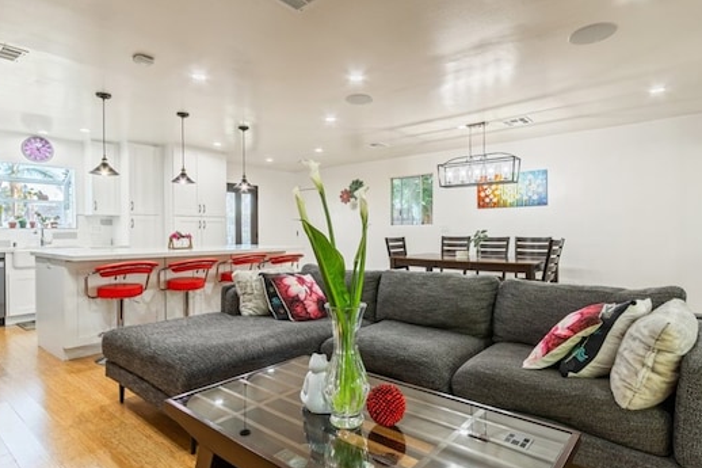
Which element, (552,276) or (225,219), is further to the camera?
(225,219)

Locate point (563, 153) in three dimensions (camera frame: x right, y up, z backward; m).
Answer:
(3.06, 1.15, -5.78)

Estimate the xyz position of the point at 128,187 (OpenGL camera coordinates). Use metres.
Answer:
(-3.41, 0.70, -6.09)

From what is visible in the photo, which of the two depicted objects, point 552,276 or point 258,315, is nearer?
point 258,315

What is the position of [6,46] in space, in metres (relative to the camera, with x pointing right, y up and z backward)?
(-2.56, 1.38, -2.98)

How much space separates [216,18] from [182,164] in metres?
4.19

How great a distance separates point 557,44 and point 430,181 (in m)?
4.29

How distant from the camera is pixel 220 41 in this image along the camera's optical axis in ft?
9.57

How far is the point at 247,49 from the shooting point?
10.0 feet

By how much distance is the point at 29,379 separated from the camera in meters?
3.12

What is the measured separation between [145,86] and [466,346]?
11.9 ft

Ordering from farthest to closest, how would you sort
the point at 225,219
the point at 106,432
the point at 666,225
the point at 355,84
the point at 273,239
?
the point at 273,239, the point at 225,219, the point at 666,225, the point at 355,84, the point at 106,432

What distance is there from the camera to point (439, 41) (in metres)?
2.92

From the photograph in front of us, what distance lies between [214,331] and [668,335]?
2.39 meters

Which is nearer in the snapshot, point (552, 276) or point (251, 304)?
point (251, 304)

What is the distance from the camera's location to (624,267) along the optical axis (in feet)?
17.4

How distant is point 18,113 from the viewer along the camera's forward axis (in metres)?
4.62

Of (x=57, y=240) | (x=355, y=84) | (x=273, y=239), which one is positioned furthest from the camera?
(x=273, y=239)

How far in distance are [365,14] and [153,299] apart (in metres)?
3.42

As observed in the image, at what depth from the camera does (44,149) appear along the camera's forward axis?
5815 mm

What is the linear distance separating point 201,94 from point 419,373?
134 inches

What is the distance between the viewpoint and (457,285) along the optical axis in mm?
2802

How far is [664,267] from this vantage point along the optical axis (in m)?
5.00
